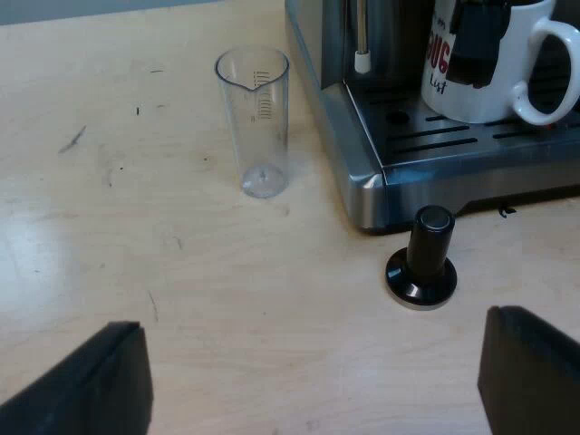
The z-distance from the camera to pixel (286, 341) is 36.6 centimetres.
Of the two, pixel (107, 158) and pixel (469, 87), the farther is pixel (107, 158).
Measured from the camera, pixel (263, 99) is 37.6 centimetres away.
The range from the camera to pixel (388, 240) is 42.2 centimetres.
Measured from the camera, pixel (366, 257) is 41.1 centimetres away.
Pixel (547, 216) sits 43.6 centimetres from the camera.
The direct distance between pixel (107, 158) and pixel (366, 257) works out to 24.9 centimetres.
